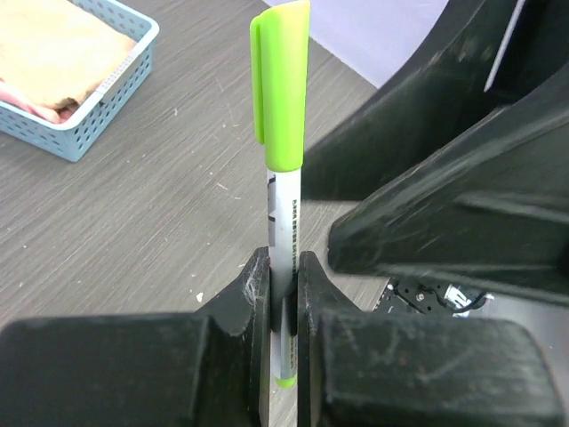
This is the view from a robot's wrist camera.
The z-distance from the camera to the spot at (291,157) is 0.10 m.
Measured from the camera, the spot at (121,214) is 0.42 m away.
The depth of the spot at (196,118) is 0.51 m.
Of the spot at (227,175) and the spot at (486,35), nearest the camera position is the spot at (486,35).
The z-distance from the camera to the spot at (35,125) is 0.37 m.
